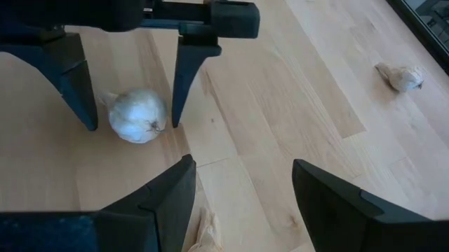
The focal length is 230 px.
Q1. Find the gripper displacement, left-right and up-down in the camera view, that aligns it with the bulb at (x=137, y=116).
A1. 7.8 centimetres left / 0.2 centimetres up.

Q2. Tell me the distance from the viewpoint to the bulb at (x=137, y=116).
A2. 17.2 centimetres.

